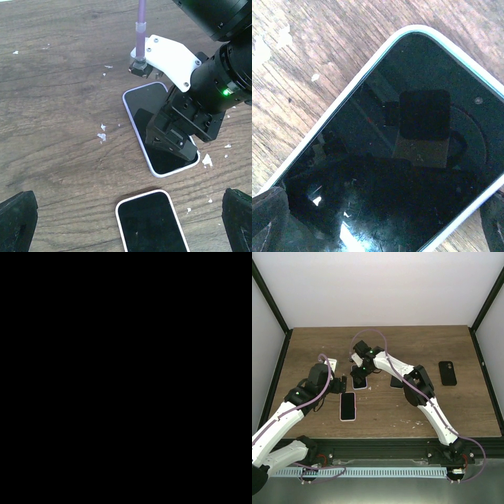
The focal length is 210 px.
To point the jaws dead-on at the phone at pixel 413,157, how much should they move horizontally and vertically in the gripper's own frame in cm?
It needs 1.3 cm to the right and 2.0 cm up.
